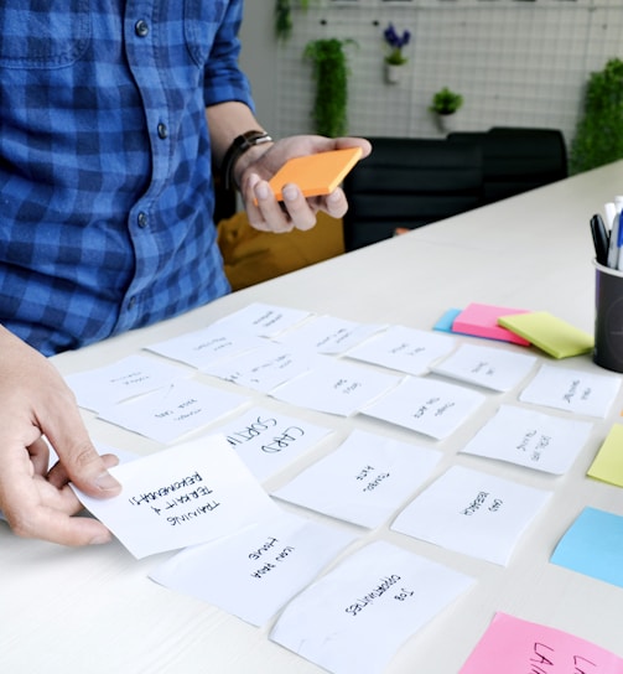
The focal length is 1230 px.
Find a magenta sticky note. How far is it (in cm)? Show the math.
Location: (487, 322)
Opposite edges: (456, 317), (529, 342)
Span in the image = √((529 − 456)² + (342 − 317)²) = 77 px
Actual span ≈ 7.1 cm
Depth = focal length × actual span ÷ span in the image = 1230 × 7.1 ÷ 77 = 113.4 cm
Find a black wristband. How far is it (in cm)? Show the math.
Location: (239, 153)
Opposite edges: (222, 179), (257, 131)
Span in the image = √((257 − 222)² + (179 − 131)²) = 59 px
Actual span ≈ 6.0 cm
Depth = focal length × actual span ÷ span in the image = 1230 × 6.0 ÷ 59 = 125.1 cm
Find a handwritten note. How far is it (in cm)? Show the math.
Location: (254, 565)
Opposite edges: (155, 580), (353, 538)
Span in the image = √((353 − 155)² + (580 − 538)²) = 202 px
Actual span ≈ 12.8 cm
Depth = focal length × actual span ÷ span in the image = 1230 × 12.8 ÷ 202 = 77.9 cm
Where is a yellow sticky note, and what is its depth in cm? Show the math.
Location: (549, 333)
Opposite edges: (499, 317), (592, 348)
Span in the image = √((592 − 499)² + (348 − 317)²) = 98 px
Actual span ≈ 8.7 cm
Depth = focal length × actual span ÷ span in the image = 1230 × 8.7 ÷ 98 = 109.2 cm
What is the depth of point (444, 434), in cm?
91.2
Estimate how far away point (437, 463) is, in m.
0.88
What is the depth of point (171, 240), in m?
1.17
